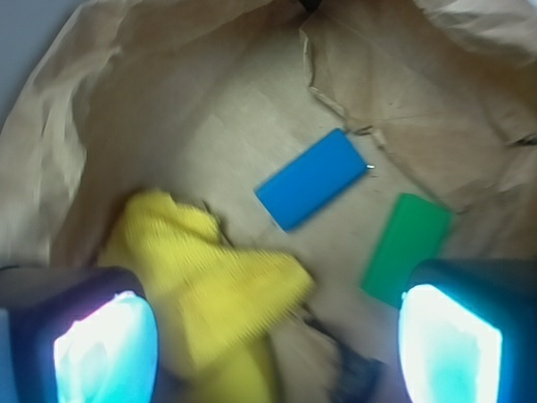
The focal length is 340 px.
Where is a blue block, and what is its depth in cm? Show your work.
Position in the image: (310, 178)
Edge pixels: (270, 213), (354, 147)
Apparent size = sqrt((354 - 270)^2 + (213 - 147)^2) = 107 px
True size: about 6.0 cm
Depth = focal length * true size / apparent size = 340 * 6.0 / 107 = 19.1 cm
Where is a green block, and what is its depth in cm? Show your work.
Position in the image: (406, 247)
Edge pixels: (381, 300), (429, 201)
Apparent size = sqrt((429 - 381)^2 + (300 - 201)^2) = 110 px
True size: about 6.0 cm
Depth = focal length * true size / apparent size = 340 * 6.0 / 110 = 18.5 cm
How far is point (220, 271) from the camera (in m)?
0.181
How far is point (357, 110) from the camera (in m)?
0.204
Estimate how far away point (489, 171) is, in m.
0.192
